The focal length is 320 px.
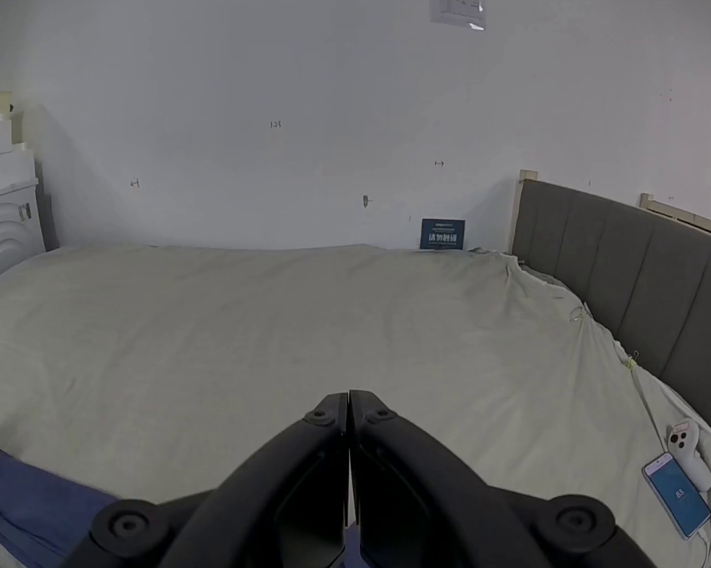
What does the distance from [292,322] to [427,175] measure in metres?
0.78

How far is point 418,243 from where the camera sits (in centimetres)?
121.5

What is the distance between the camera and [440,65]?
0.94 metres

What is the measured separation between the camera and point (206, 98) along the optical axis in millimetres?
960

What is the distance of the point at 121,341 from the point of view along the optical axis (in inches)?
20.94

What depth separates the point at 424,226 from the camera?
1188mm

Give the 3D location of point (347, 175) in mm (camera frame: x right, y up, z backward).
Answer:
(-28, 395, -1105)

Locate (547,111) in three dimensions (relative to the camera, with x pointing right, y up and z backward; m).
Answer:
(0.787, 0.686, -0.996)

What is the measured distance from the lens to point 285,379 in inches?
19.96

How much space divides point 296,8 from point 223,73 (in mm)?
366

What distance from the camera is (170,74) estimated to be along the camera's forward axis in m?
0.91

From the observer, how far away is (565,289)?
70.0 cm

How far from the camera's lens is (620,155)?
105.2 cm

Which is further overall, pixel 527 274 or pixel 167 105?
pixel 167 105

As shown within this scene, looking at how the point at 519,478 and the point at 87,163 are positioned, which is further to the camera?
the point at 87,163

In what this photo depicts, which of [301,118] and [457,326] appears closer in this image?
[457,326]

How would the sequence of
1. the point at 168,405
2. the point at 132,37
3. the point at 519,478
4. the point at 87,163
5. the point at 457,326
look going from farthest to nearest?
the point at 87,163, the point at 132,37, the point at 457,326, the point at 168,405, the point at 519,478

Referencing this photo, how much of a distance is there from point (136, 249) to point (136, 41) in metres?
0.89

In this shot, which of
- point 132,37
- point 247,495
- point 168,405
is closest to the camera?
point 247,495

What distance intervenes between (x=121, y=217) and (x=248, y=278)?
828 mm

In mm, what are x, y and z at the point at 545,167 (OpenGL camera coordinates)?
(790, 469, -1092)

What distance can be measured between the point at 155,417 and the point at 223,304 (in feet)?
1.18

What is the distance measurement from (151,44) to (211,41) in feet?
0.94
